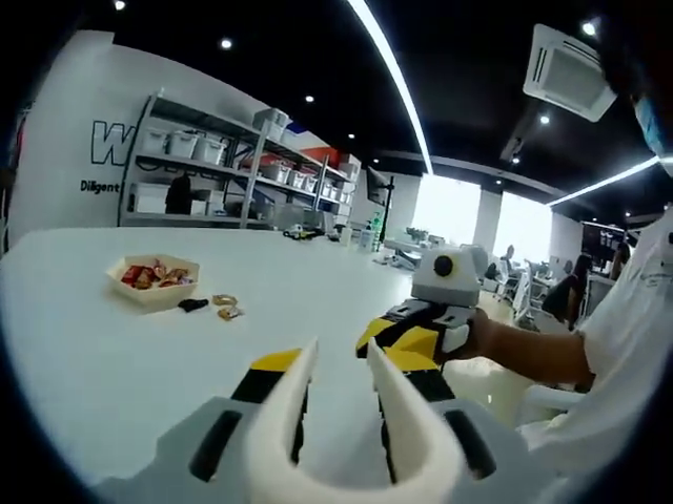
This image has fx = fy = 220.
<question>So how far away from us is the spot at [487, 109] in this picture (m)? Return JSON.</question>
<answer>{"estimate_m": 2.146}</answer>
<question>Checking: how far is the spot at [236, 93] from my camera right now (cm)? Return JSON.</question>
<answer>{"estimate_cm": 224.9}</answer>
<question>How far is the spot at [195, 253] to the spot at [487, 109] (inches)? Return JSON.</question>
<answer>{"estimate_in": 142.2}</answer>
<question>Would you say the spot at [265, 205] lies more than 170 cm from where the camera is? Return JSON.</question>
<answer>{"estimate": true}</answer>
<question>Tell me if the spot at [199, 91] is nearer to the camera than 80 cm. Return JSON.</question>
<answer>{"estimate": false}</answer>
